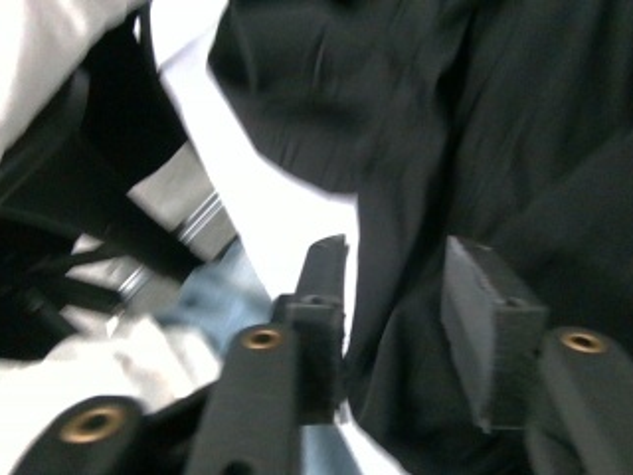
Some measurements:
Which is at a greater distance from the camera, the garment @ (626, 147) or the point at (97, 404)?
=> garment @ (626, 147)
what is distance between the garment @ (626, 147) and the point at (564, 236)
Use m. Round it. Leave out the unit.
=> 0.04
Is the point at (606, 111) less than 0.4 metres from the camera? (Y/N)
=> Y
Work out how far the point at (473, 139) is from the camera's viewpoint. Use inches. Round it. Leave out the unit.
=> 8
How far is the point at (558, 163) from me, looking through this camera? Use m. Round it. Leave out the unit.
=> 0.17
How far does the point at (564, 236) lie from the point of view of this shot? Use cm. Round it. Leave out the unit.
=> 15
